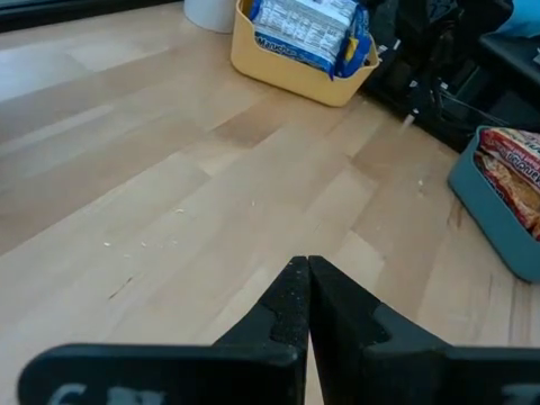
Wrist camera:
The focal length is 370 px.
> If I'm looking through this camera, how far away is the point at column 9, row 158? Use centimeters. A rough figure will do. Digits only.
30
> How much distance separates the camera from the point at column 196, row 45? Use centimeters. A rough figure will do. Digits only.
53
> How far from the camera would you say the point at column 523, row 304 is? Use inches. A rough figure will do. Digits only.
16
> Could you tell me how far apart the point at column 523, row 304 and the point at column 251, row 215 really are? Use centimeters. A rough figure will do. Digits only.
32
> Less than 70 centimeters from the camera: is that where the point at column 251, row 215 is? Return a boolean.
true
